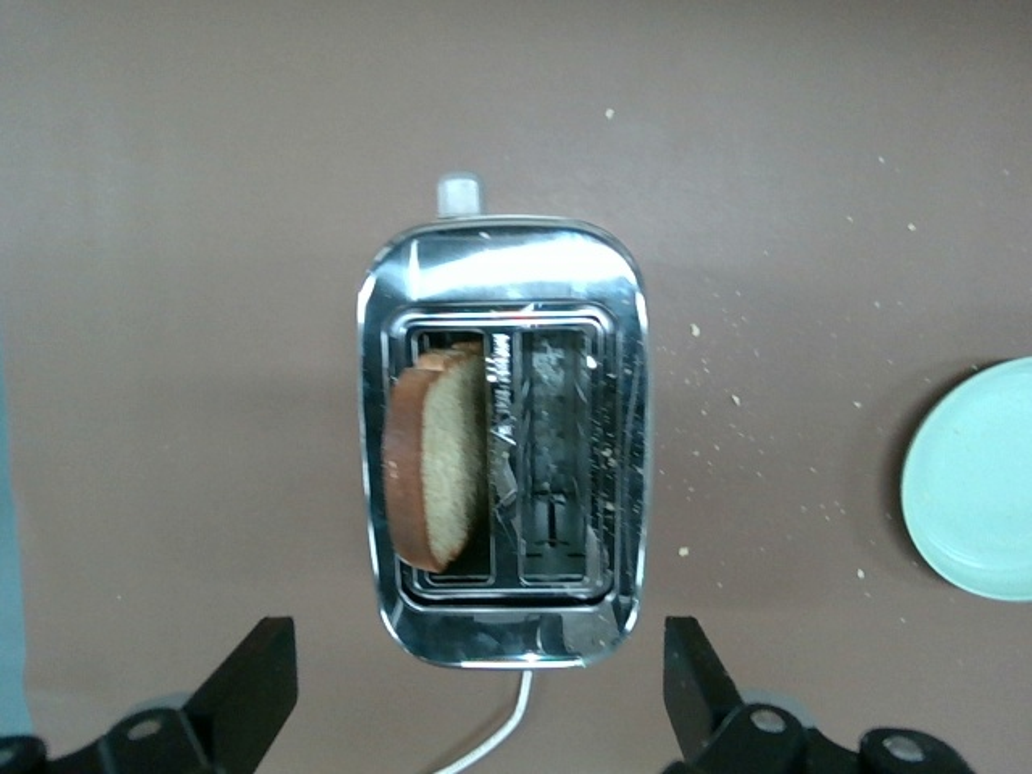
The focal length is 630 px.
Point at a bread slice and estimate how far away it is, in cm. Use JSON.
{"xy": [436, 436], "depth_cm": 29.9}
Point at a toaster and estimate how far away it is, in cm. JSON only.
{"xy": [542, 589], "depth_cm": 34.2}
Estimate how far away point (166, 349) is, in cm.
50.8
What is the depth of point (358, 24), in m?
0.46
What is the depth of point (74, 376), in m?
0.51
